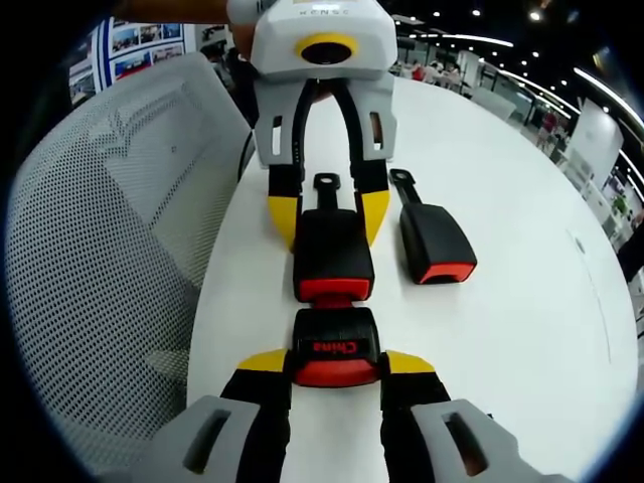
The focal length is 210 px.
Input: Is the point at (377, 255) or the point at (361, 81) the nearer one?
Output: the point at (361, 81)
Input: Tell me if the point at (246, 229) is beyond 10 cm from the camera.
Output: yep
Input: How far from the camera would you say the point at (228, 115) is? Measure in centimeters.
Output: 25.1 cm
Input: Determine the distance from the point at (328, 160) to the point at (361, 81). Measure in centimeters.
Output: 15.9 cm
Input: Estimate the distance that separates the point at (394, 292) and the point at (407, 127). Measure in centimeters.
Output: 37.9 cm
